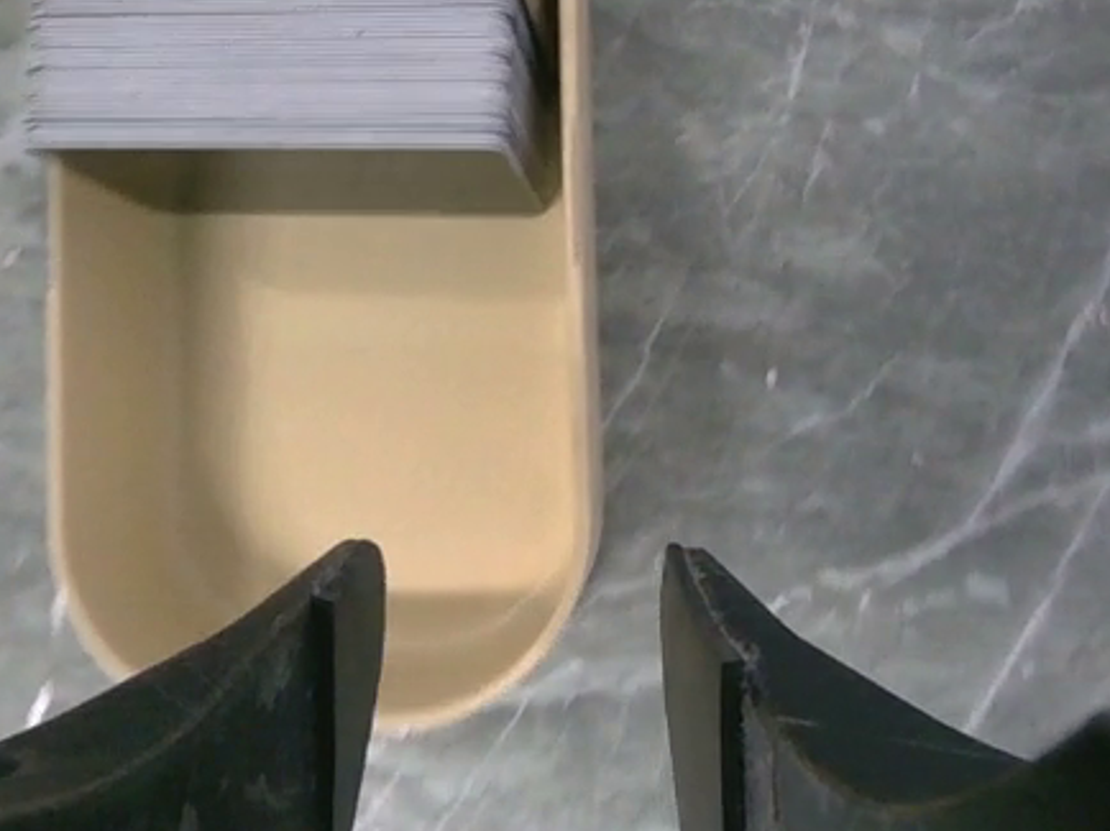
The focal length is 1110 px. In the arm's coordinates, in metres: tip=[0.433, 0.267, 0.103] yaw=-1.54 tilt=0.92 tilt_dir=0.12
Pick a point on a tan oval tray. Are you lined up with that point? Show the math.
Tan oval tray: at (320, 366)
Where the gripper would land if lowered vertically: (584, 540)
Gap right in the picture ≈ -0.058 m
Gap up in the picture ≈ 0.038 m
Picture right, in the arm's axes = (cos(yaw), sin(yaw)) = (cos(-1.54), sin(-1.54)) = (0.031, -1.000)
Picture up, in the arm's axes = (-sin(yaw), cos(yaw)) = (1.000, 0.031)
Move = gap right × picture right + gap up × picture up = -0.058 × (0.031, -1.000) + 0.038 × (1.000, 0.031) = (0.036, 0.059) m
New position = tip + move = (0.433, 0.267) + (0.036, 0.059) = (0.469, 0.326) m
Distance to move = √(0.036² + 0.059²) = 0.069 m
Lined up (within 0.02 m)? 0.069 ≥ 0.02, so no
